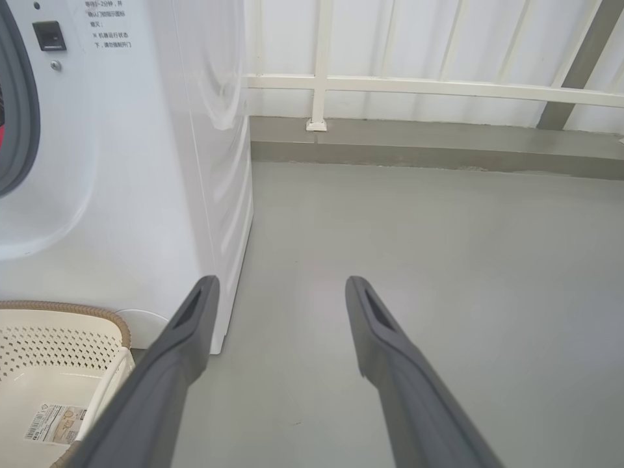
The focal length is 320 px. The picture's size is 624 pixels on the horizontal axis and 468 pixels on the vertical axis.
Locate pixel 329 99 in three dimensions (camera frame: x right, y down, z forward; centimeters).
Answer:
(5.7, -49.7, 123.3)

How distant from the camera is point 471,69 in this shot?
115.7cm

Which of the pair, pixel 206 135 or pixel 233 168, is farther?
pixel 233 168

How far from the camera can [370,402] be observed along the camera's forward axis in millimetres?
488

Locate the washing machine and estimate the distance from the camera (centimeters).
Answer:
(135, 162), 28.9 centimeters

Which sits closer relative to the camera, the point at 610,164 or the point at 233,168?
the point at 233,168

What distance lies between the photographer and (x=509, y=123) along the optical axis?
4.381 ft

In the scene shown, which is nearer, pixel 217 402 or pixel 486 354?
pixel 217 402

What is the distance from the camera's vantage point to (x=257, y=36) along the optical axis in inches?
41.20

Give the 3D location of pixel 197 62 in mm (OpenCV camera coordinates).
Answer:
(-120, -179, 331)

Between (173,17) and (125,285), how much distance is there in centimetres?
30.7

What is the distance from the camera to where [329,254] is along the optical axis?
30.01 inches

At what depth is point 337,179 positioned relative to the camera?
1051mm

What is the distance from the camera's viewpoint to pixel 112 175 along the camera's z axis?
0.30 meters

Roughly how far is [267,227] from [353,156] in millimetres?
460

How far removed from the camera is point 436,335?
1.983 ft

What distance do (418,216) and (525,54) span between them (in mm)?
741

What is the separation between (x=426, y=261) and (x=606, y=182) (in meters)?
0.83
